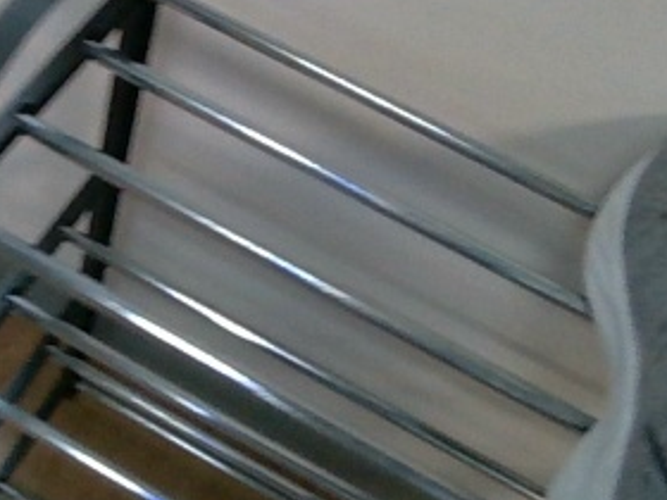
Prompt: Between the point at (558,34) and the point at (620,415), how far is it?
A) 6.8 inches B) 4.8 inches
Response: A)

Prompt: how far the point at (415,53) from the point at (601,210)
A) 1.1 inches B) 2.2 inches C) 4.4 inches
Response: C)

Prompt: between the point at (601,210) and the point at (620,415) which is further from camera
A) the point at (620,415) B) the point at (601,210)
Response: B)

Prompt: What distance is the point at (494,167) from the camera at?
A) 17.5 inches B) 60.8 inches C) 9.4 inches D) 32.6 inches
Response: A)

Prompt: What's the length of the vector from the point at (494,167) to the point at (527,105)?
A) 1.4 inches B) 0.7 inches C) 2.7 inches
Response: A)

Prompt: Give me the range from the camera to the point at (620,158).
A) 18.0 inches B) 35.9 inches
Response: A)

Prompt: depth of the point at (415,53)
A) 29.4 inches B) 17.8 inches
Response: B)

